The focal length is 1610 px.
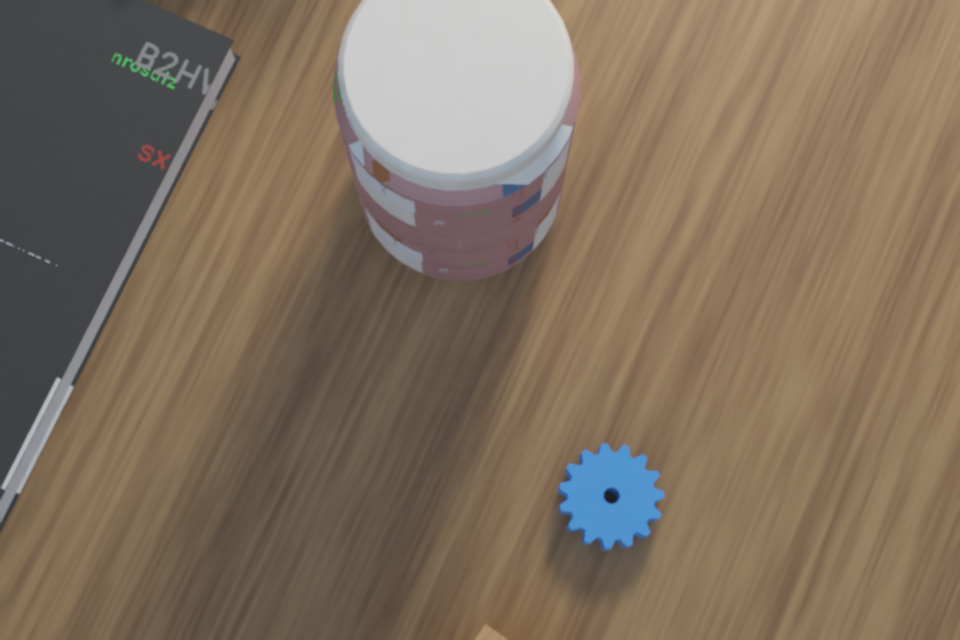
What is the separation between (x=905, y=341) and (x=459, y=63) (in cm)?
23.3

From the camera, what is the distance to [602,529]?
604 mm

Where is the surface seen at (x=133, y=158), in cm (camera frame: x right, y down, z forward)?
(-13.5, -6.3, 62.6)

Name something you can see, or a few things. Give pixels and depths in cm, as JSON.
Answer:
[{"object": "gear", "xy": [625, 488], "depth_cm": 60.7}]

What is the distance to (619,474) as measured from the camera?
23.93 inches

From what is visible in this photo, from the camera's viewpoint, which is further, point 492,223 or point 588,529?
point 588,529

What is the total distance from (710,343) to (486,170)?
17.0 centimetres

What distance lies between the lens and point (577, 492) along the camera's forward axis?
23.88 inches

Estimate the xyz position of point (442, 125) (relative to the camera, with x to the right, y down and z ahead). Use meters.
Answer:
(-0.012, -0.061, 0.502)

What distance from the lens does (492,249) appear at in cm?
58.7

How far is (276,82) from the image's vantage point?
0.652 m

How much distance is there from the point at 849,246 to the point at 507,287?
0.450ft

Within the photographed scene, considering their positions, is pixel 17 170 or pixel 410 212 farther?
pixel 17 170

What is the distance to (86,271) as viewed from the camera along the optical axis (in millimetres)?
617

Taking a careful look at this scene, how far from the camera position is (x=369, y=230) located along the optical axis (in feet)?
2.104

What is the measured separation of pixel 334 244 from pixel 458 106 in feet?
0.495

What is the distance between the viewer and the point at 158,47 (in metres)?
0.634

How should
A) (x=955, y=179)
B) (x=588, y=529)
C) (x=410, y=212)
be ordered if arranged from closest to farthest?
1. (x=410, y=212)
2. (x=588, y=529)
3. (x=955, y=179)
